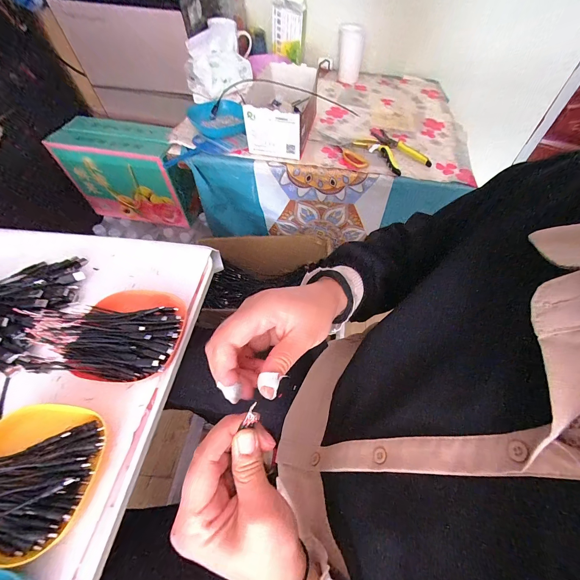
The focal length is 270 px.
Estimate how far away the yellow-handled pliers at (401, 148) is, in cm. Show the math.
Opposite edges: (371, 130), (431, 166)
Real span across the view: about 17.3 cm
Span in the image = sqrt((431 - 371)^2 + (166 - 130)^2) = 70 px
Depth = focal length * real span / span in the image = 270 * 17.3 / 70 = 66.7 cm
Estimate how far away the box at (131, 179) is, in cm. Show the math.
Opposite edges: (51, 155), (193, 176)
Real span across the view: about 45.0 cm
Span in the image = sqrt((193 - 51)^2 + (176 - 155)^2) = 144 px
Depth = focal length * real span / span in the image = 270 * 45.0 / 144 = 84.4 cm
